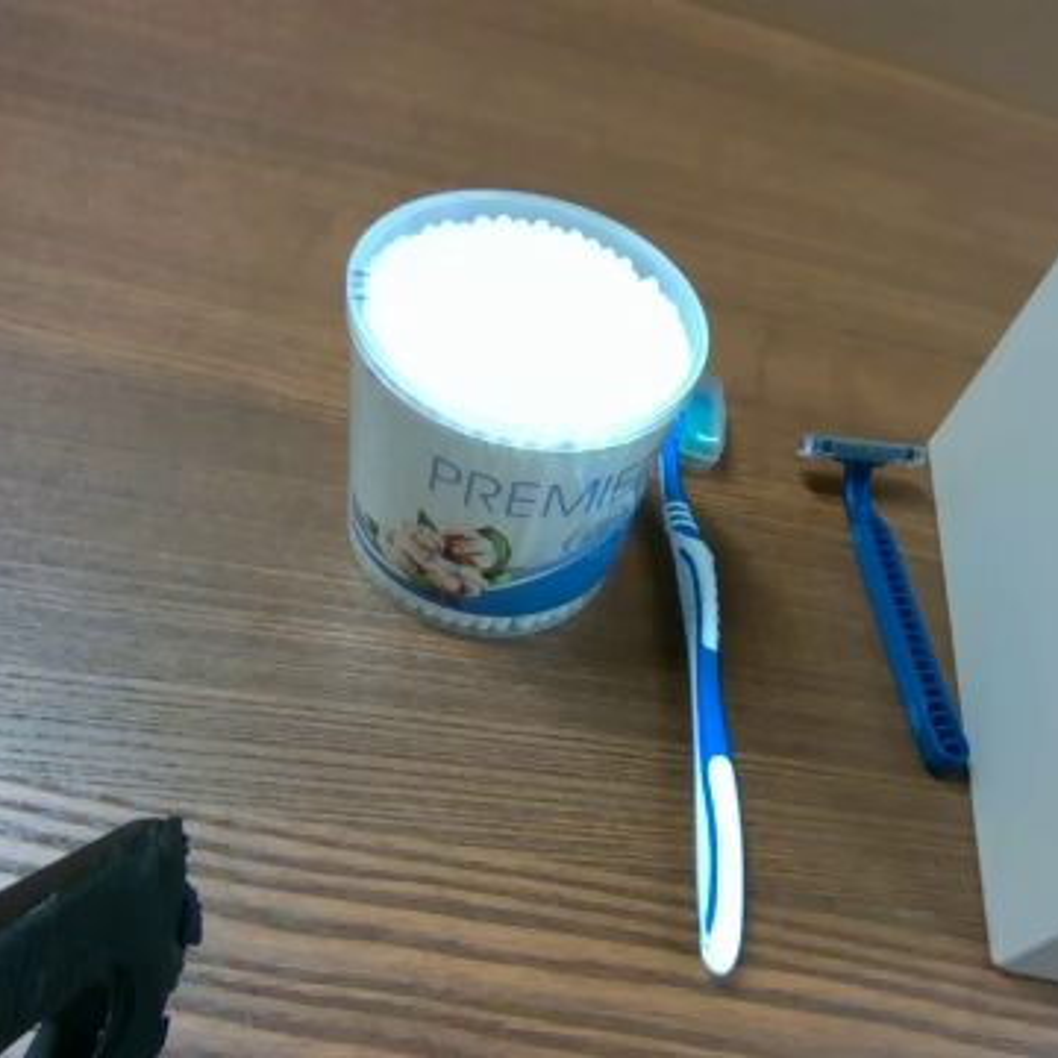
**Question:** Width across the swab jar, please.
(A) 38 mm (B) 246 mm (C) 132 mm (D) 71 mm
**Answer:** D

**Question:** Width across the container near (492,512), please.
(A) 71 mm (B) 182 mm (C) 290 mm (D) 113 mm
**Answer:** A

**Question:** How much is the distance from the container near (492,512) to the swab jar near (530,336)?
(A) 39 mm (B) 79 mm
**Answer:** A

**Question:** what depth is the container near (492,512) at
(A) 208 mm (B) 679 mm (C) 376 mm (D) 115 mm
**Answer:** A

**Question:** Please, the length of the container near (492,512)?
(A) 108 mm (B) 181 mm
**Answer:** A

